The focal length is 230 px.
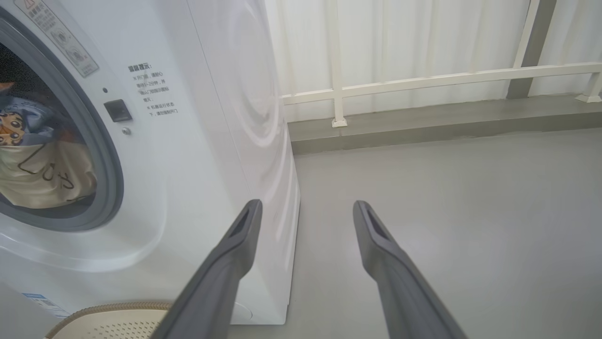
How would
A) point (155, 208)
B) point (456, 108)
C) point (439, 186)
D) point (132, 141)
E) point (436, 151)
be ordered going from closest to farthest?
point (132, 141) < point (155, 208) < point (439, 186) < point (436, 151) < point (456, 108)

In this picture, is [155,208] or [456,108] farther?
[456,108]

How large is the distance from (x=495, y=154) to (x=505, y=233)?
44.0 cm

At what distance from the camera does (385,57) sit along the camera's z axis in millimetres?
1040

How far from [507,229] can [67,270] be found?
986 mm

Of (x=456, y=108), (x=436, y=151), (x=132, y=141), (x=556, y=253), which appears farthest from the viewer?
(x=456, y=108)

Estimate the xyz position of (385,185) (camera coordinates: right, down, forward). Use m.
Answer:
(0.307, -0.012, 0.829)

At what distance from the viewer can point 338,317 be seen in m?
0.485

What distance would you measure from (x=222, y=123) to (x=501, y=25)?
1305 millimetres

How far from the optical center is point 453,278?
0.514m

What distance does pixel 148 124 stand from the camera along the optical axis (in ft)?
0.746

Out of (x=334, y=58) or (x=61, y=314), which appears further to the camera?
(x=334, y=58)

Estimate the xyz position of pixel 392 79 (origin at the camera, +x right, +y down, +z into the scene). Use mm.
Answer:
(446, -529, 1106)

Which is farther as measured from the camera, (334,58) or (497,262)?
(334,58)

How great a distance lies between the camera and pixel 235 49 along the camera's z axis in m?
0.321

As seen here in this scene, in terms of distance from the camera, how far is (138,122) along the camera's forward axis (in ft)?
0.808

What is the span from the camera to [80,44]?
0.206 metres

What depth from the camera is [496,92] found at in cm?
114.3

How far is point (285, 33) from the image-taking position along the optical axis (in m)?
1.032

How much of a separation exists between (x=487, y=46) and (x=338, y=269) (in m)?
1.166

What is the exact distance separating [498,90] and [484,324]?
1236 millimetres

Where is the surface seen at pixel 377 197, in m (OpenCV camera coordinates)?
(0.264, 0.029, 0.783)

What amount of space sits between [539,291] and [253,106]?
678 mm
